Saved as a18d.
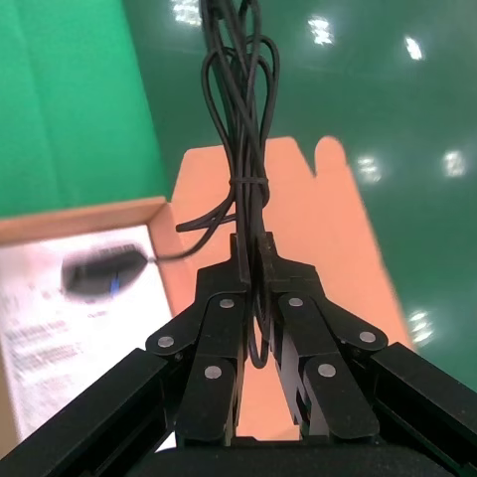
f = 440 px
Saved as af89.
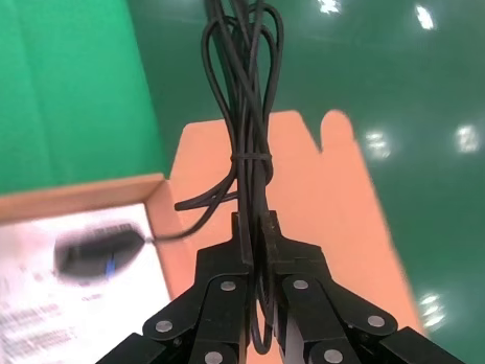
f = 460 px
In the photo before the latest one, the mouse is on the left.
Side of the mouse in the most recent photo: left.
